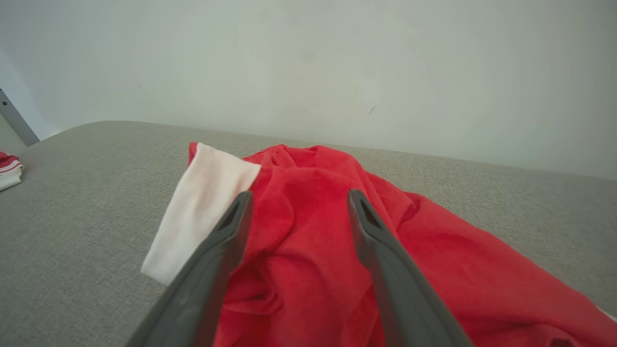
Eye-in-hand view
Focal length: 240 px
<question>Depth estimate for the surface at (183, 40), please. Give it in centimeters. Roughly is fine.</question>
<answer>approx. 48 cm</answer>
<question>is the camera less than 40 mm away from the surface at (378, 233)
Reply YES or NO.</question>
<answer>NO</answer>
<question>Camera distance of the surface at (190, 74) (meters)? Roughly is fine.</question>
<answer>approx. 0.52 m</answer>
